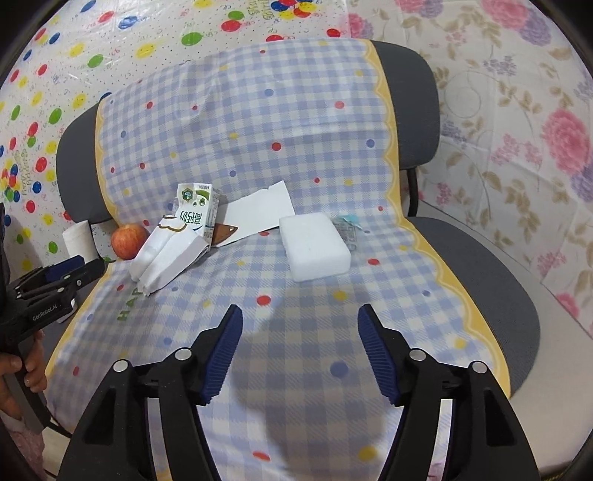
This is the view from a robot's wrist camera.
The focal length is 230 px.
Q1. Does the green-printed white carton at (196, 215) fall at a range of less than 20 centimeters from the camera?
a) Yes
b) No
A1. b) No

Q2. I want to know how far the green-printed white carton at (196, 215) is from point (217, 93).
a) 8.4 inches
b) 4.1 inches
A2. a) 8.4 inches

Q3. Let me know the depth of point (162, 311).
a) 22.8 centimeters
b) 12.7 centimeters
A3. a) 22.8 centimeters

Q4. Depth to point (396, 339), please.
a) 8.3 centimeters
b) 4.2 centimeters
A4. a) 8.3 centimeters

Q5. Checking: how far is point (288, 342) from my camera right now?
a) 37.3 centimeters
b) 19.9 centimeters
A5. b) 19.9 centimeters

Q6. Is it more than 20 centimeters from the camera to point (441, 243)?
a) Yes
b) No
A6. a) Yes

